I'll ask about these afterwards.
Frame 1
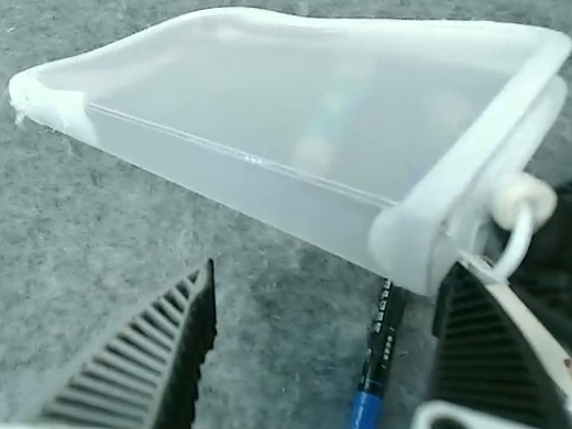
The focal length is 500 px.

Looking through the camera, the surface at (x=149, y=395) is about 3 inches away.
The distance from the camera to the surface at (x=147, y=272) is 9 inches.
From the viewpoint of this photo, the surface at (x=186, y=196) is 10 inches away.
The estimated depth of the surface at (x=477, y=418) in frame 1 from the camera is 3 inches.
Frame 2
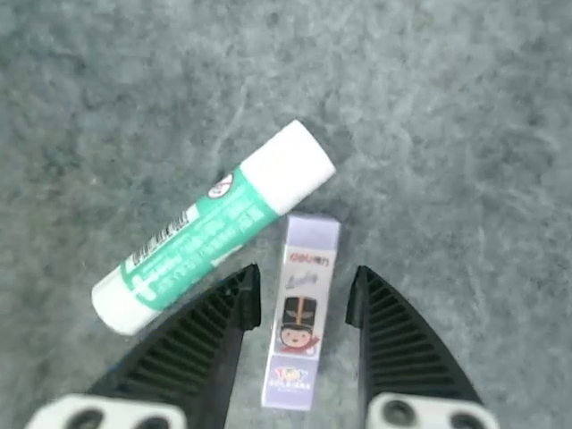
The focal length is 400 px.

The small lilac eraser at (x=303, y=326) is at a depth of 5 inches.
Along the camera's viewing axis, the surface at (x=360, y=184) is 5 inches out.
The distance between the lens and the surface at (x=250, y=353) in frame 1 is 8 inches.
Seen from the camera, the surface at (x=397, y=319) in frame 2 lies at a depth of 4 inches.
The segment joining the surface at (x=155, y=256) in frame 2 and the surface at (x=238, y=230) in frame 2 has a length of 1 inch.
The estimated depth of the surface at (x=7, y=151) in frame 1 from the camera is 10 inches.
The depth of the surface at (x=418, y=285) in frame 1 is 5 inches.
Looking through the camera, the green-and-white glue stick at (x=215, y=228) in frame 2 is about 5 inches away.
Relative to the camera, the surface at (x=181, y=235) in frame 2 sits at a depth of 5 inches.
